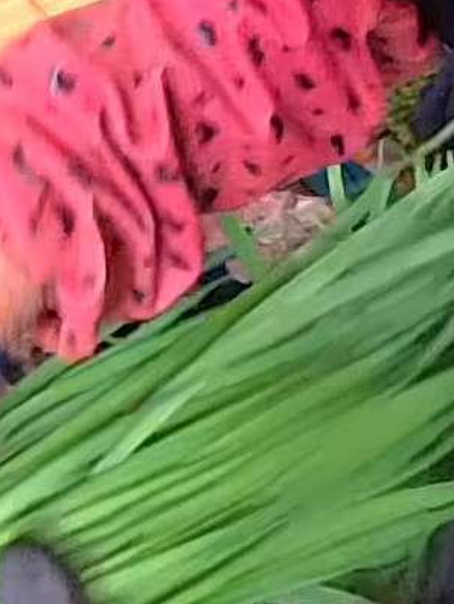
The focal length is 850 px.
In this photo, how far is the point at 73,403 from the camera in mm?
305

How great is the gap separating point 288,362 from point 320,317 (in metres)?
0.021

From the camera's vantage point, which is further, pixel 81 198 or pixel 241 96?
pixel 241 96

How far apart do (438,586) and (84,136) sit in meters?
0.219

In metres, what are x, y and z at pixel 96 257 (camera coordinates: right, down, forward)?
(-0.038, -0.013, 0.247)

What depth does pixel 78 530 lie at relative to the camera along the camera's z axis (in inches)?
11.02

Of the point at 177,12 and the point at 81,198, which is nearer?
the point at 81,198

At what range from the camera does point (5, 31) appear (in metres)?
0.684

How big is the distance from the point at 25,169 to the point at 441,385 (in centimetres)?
18.5

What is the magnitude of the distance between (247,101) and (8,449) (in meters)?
0.144

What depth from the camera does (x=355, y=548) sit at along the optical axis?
0.334 m

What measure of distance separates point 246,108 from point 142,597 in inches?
6.30

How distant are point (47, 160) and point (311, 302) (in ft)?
0.399

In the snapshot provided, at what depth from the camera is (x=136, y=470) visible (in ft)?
0.963

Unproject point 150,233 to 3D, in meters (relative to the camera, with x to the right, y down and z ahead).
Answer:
(-0.024, -0.021, 0.262)

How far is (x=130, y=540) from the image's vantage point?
28.8 centimetres

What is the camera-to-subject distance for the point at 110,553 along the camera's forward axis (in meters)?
0.284

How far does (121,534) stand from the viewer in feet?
0.939

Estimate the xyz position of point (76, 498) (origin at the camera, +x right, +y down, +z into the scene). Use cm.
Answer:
(-4.9, 6.2, 28.5)

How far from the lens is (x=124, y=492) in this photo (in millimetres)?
289
